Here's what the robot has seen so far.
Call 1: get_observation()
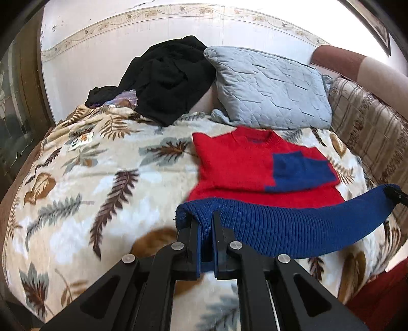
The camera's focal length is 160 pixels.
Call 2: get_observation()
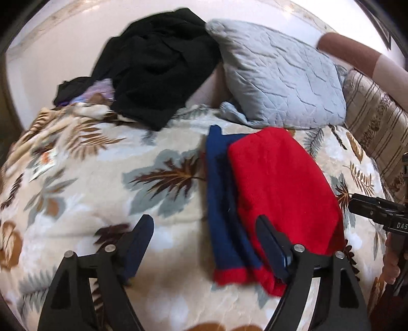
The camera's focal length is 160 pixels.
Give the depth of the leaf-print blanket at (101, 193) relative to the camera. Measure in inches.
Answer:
The camera is 8.5 inches from the leaf-print blanket at (101, 193).
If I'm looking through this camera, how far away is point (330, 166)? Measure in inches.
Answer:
12.4 inches from the camera.
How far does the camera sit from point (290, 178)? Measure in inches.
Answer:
Around 8.0 inches.
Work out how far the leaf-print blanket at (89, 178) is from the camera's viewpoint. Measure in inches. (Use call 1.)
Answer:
Its depth is about 11.7 inches.
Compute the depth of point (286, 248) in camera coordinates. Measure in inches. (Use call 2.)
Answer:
It's about 2.8 inches away.
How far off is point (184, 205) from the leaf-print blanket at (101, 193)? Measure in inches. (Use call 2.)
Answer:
I get 5.5 inches.
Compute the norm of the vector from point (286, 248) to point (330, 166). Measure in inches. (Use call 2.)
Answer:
approx 15.3 inches
